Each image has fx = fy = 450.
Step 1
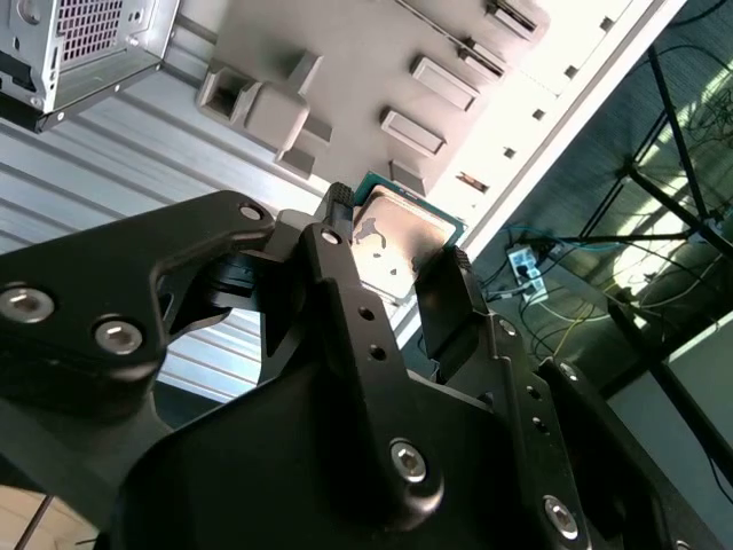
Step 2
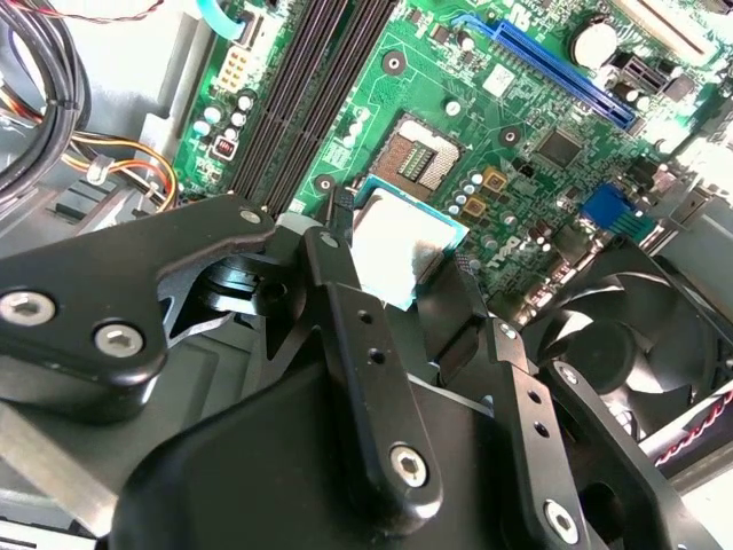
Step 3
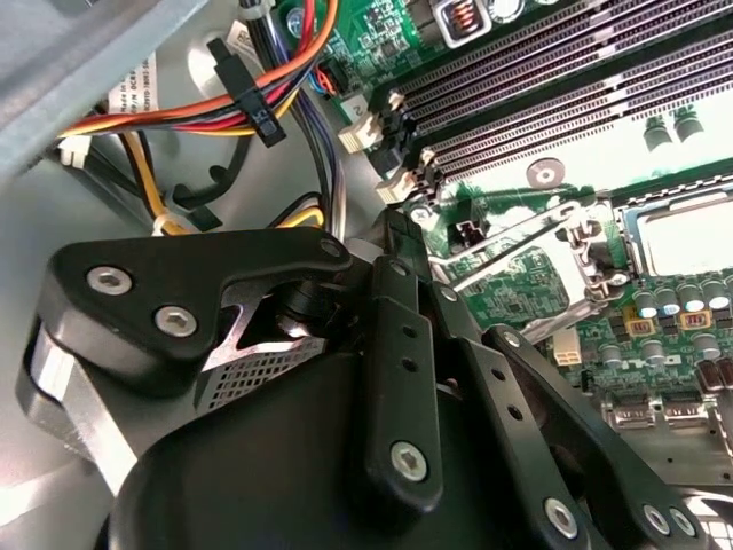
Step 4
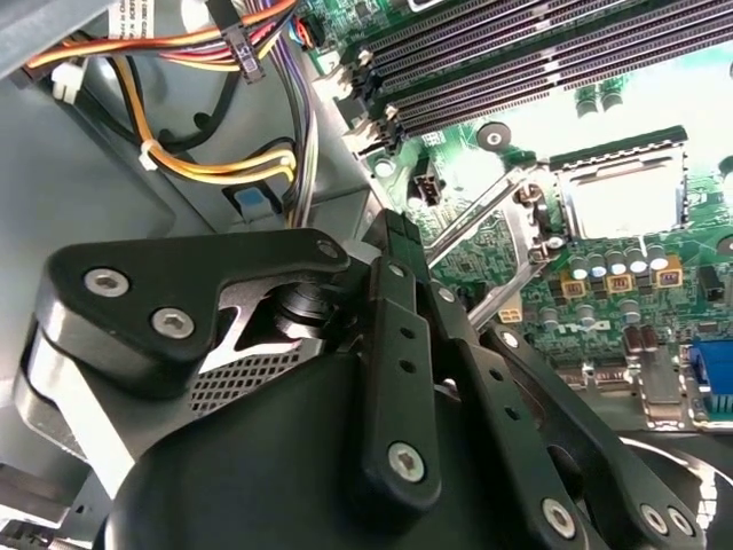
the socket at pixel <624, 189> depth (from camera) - 16.0 centimetres
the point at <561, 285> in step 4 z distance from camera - 21.5 centimetres
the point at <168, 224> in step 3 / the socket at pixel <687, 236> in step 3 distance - 15.8 centimetres
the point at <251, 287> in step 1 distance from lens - 10.8 centimetres
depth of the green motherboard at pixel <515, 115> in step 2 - 24.2 centimetres
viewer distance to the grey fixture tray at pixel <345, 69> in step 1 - 36.5 centimetres
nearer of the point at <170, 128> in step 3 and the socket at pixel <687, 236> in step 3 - the point at <170, 128> in step 3
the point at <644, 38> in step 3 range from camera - 10.4 centimetres
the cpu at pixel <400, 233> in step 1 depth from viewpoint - 14.6 centimetres
